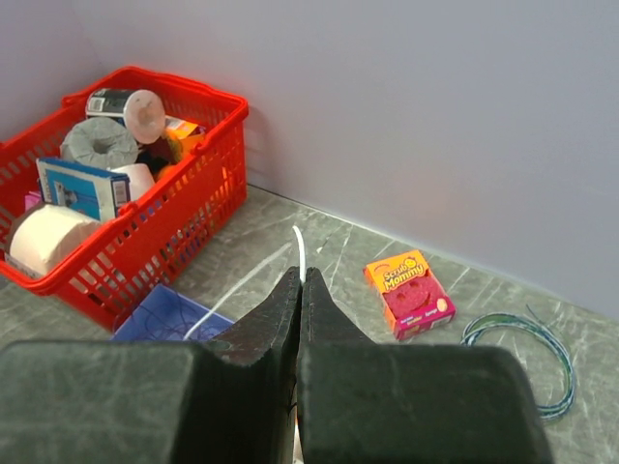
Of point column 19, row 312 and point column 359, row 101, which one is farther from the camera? point column 19, row 312
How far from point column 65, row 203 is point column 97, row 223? 153 mm
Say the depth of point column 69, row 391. 31 mm
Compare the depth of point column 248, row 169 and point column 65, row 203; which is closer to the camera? point column 65, row 203
